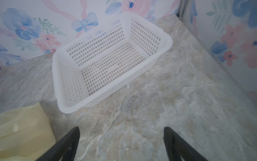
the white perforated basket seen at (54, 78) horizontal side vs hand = Left.
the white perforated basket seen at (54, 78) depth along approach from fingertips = 18.5 cm.
